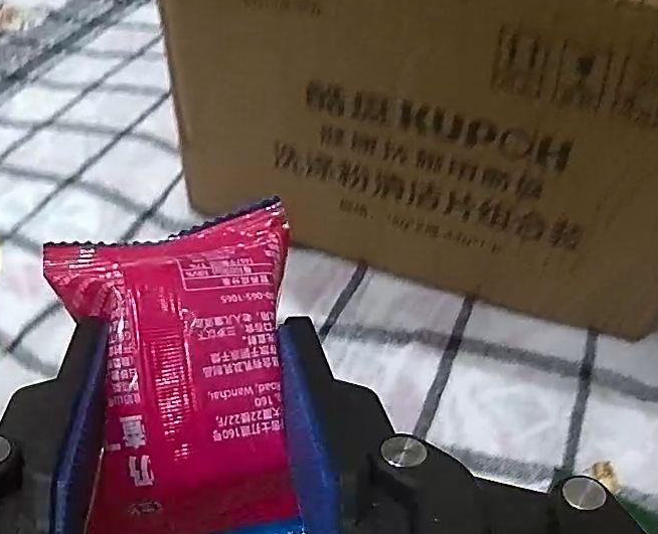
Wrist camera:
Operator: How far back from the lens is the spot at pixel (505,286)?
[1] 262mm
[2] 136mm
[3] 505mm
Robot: 1
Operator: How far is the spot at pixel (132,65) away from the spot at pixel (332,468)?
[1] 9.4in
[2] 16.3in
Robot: 2
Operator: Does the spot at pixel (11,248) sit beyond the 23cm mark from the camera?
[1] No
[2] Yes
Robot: 2
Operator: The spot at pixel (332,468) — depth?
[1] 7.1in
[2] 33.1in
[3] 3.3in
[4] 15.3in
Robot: 3
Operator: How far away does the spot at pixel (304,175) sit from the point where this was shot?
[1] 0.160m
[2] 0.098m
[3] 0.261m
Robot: 3
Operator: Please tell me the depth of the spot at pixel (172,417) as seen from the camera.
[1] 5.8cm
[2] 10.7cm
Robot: 2
